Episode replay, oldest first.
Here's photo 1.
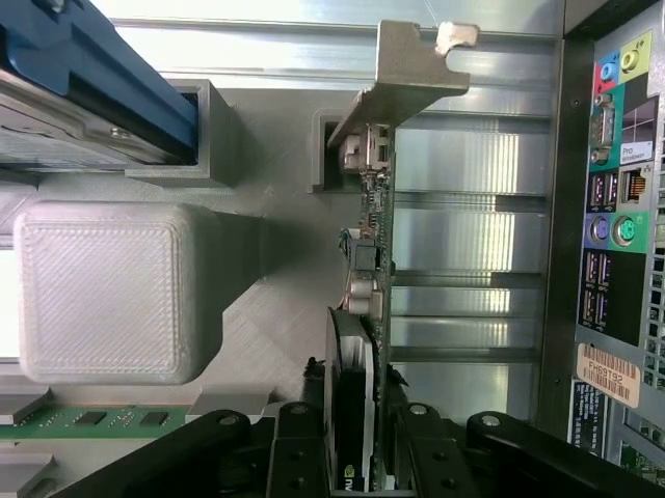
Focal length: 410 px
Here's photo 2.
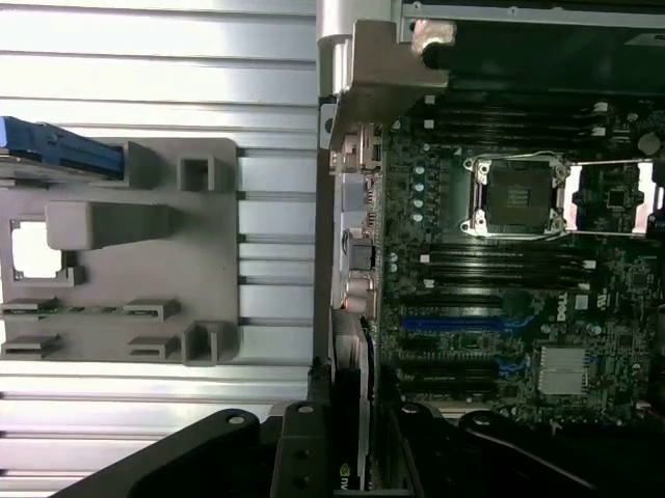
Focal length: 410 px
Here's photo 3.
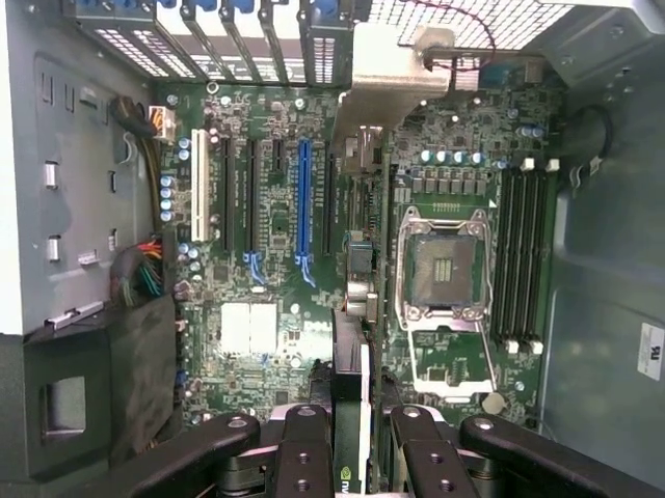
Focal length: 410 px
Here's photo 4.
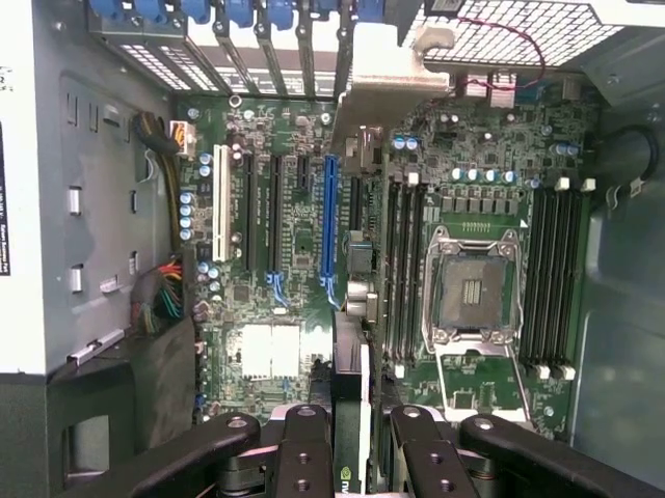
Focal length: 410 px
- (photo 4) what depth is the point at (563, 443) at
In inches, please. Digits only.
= 13.3
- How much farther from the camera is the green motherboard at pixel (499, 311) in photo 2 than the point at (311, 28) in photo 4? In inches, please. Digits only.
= 6.9
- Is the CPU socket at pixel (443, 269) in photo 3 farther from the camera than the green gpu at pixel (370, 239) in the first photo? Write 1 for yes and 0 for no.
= 1
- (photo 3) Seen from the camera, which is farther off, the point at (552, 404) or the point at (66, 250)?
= point at (552, 404)
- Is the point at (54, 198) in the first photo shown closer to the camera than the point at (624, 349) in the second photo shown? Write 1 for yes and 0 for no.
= 1
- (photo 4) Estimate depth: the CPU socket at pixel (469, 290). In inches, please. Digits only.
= 12.8
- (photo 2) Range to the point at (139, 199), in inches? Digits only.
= 14.7
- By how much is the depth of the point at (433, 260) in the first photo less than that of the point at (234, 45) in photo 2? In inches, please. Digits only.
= 6.2
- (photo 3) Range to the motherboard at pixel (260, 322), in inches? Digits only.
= 13.1
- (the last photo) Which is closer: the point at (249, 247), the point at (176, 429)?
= point at (176, 429)
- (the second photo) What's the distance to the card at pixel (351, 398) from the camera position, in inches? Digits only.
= 5.0
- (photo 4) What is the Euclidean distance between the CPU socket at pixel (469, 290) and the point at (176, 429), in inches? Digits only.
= 9.4
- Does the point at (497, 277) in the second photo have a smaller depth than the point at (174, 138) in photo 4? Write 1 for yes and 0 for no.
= 0
